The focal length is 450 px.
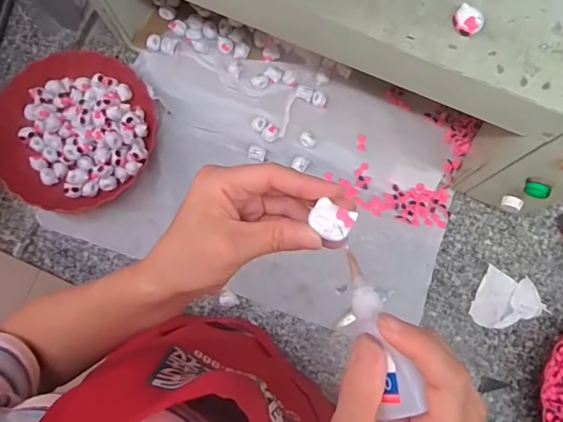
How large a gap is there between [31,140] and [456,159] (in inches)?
25.68

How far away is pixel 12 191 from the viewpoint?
696 millimetres

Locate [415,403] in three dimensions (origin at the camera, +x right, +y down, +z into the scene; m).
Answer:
(0.065, 0.092, 0.215)

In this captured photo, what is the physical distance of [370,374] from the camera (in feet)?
0.723

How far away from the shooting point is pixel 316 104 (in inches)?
27.14

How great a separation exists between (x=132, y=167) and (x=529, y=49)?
531 mm

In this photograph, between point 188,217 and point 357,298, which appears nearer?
point 357,298

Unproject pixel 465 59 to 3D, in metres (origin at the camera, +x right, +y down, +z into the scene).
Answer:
(0.168, -0.139, 0.410)

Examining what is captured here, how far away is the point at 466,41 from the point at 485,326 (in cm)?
41.8

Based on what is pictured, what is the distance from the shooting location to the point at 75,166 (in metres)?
0.704

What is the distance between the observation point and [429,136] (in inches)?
26.93

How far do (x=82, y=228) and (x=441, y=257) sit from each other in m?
0.548

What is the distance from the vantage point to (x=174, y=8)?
726 millimetres

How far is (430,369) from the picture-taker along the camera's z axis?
209mm

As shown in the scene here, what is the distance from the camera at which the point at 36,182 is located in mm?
684

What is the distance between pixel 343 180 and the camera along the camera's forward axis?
69.1 cm

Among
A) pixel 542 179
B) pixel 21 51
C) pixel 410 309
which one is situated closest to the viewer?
pixel 542 179

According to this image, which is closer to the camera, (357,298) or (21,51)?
(357,298)

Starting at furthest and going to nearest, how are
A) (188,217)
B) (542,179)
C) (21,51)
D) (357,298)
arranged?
(21,51) → (542,179) → (188,217) → (357,298)

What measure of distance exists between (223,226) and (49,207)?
51.7 centimetres

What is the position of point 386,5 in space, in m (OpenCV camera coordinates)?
(0.098, -0.192, 0.420)

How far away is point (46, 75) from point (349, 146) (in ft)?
1.614
